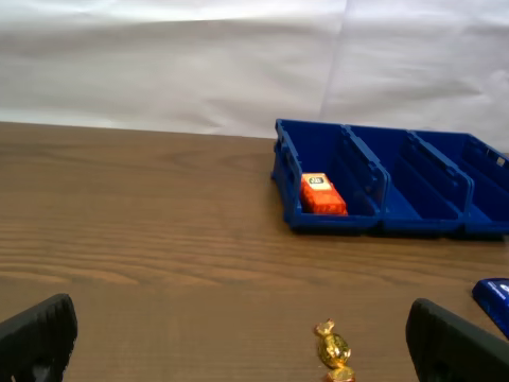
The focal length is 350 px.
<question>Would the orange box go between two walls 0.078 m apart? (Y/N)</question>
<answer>Y.</answer>
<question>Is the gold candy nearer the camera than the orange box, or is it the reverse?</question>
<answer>The gold candy.</answer>
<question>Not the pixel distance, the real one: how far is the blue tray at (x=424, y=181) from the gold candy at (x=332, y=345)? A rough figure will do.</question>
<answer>0.28 m.</answer>
